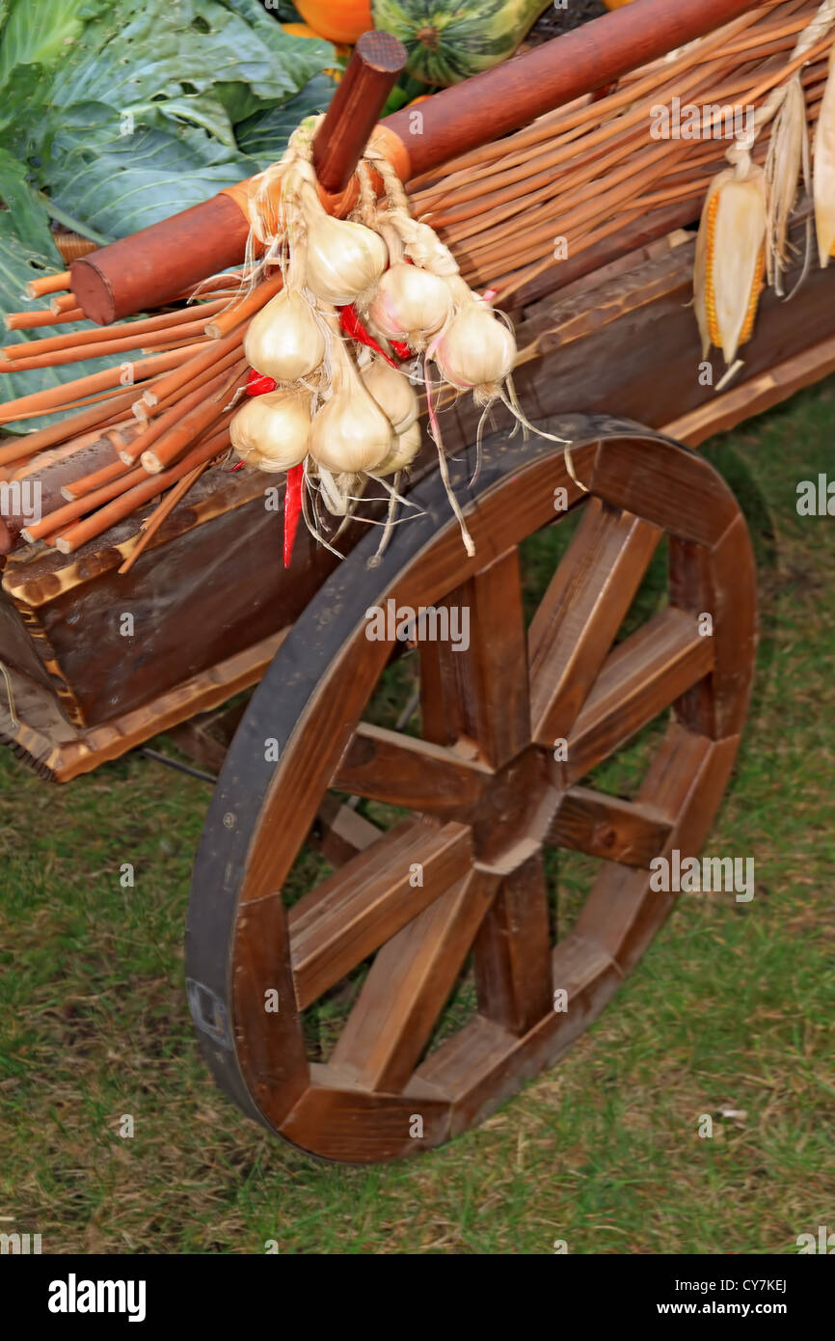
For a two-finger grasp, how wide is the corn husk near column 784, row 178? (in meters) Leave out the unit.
0.036
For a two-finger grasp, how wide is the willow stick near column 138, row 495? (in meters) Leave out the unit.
0.013
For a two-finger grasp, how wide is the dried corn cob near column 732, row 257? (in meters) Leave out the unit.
0.056
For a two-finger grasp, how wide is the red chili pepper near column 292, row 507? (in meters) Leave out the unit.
0.012
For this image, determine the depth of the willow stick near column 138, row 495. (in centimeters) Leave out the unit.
155.4
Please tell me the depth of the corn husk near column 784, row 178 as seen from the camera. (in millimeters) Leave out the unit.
1815
